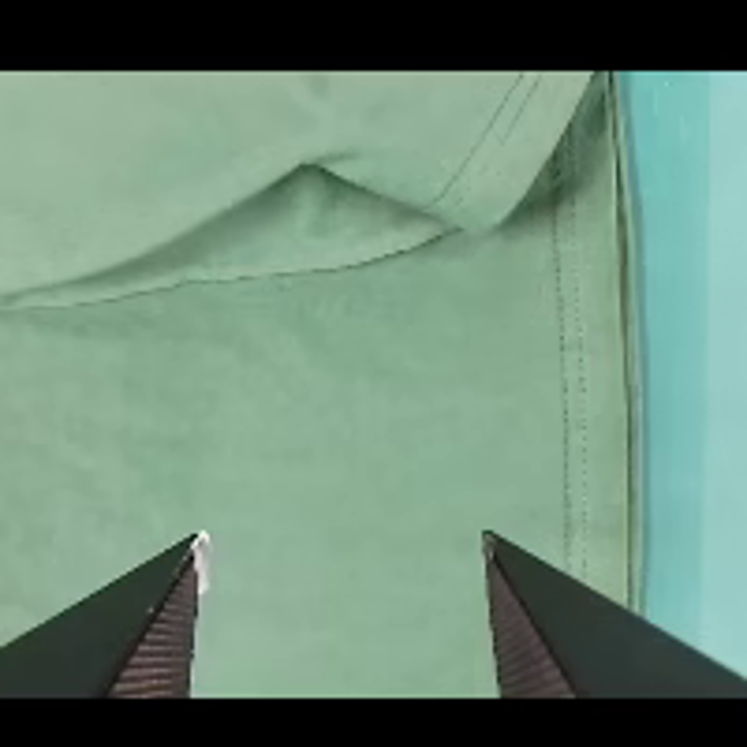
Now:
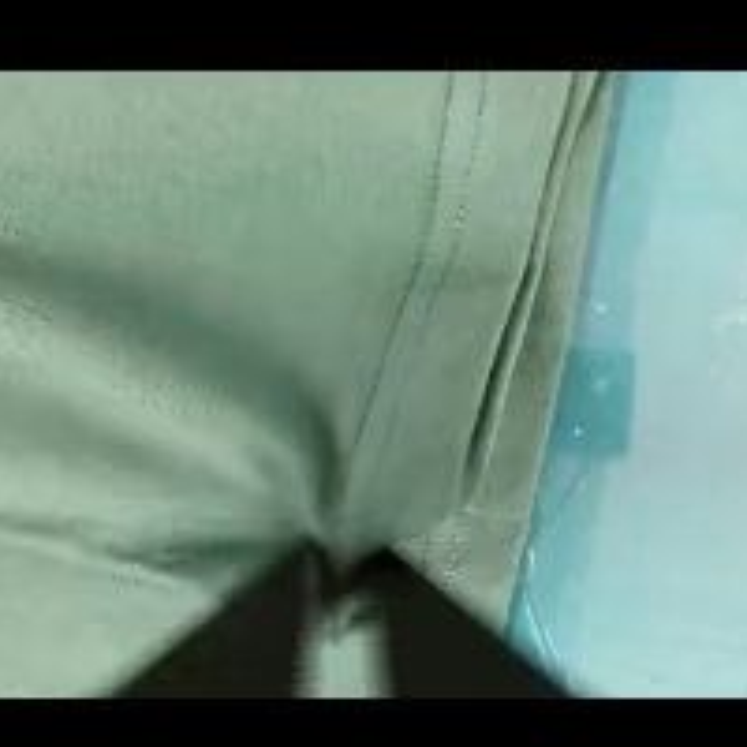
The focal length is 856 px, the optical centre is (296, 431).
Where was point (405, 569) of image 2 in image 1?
on the gripper
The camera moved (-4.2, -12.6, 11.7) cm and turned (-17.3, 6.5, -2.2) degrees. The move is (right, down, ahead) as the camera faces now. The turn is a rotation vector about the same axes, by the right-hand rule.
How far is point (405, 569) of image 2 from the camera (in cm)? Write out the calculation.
In image 1: it moves with the camera, so can't triangulate
Estimated depth ~ 15.1 cm
